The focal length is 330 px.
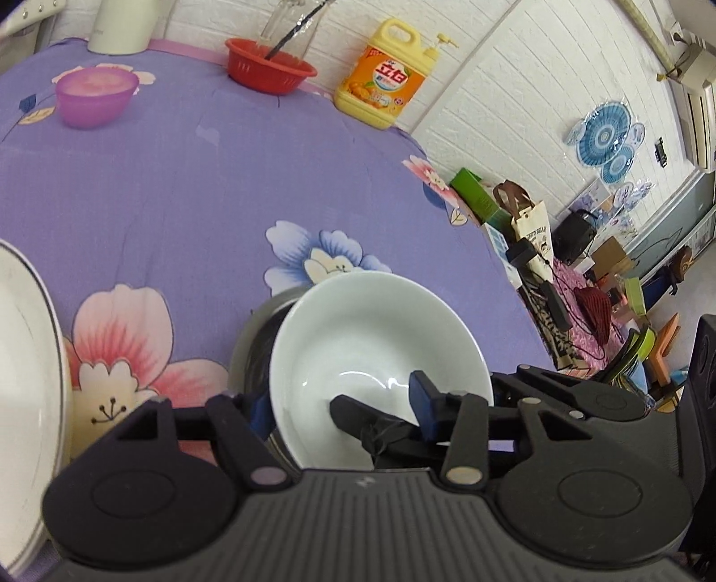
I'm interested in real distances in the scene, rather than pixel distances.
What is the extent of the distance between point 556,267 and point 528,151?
46.1cm

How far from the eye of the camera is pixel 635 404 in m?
0.123

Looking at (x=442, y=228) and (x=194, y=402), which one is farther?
(x=442, y=228)

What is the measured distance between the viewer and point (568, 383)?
0.156 meters

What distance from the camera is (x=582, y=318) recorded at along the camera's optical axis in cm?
98.6

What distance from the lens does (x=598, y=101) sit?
0.802m

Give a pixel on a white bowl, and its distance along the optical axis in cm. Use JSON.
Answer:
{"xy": [372, 340], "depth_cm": 18.1}

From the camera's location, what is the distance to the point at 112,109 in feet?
0.707

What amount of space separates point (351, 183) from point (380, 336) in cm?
28.9

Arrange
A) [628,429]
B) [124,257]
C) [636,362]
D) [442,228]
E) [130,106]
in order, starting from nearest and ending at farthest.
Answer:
[628,429] → [124,257] → [130,106] → [442,228] → [636,362]

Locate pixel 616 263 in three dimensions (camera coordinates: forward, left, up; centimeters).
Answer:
(150.6, -140.3, 19.5)

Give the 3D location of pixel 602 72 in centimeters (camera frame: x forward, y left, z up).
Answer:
(69.9, -76.6, 73.9)

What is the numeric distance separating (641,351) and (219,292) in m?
1.308

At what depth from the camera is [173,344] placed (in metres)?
0.170

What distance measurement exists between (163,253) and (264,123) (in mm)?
290

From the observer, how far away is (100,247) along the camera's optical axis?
17.1 centimetres

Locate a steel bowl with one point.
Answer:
[251,354]

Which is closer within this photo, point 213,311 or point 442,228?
point 213,311

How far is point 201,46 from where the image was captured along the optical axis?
47.9 cm
